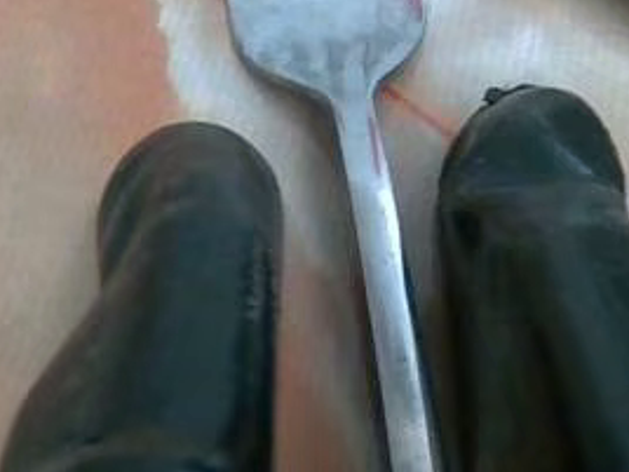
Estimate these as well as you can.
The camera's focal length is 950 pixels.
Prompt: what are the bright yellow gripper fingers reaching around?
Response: the fingers are black, not yellow; a metal utensil is between them

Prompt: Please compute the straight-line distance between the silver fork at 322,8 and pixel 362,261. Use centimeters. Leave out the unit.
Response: 3.5

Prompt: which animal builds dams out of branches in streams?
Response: the beaver

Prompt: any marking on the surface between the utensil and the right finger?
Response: Yes, a thin reddish-orange line runs diagonally across the pale surface.

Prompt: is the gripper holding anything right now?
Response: no, the fingers look open with gaps on both sides

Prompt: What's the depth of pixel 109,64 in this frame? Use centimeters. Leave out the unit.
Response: 11.8

